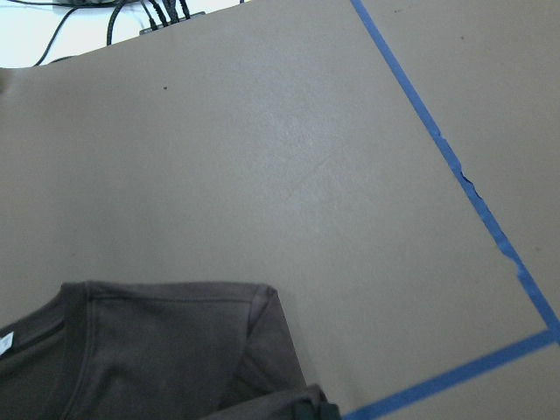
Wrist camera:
### Give me the range from the camera to point <44, 119>.
A: 0.171 metres
B: 0.258 metres
C: 0.389 metres
C

### Measure the straight-line distance from point <430, 160> to point <502, 238>.
A: 0.018 metres
B: 0.084 metres
C: 0.051 metres
D: 0.031 metres
B

### Depth estimate for point <430, 160>, please.
A: 0.098 metres
B: 0.347 metres
C: 0.655 metres
D: 0.184 metres
B

### How far apart, point to point, are point <27, 217> and point <158, 250>?
A: 0.124 metres
B: 0.063 metres
C: 0.032 metres
D: 0.243 metres
A

### How far are point <44, 119> and point <437, 241> from each other?
A: 0.174 metres
B: 0.081 metres
C: 0.375 metres
C

### depth from camera for point <158, 250>
A: 0.154 metres
B: 0.330 metres
B

### I want to know how far point <437, 241> is from the camera.
A: 1.157 metres
B: 2.206 metres
C: 0.607 metres
D: 0.318 metres
D

### Please verify whether the lens is less than 0.4 metres from point <378, 226>.
A: No
B: Yes
B

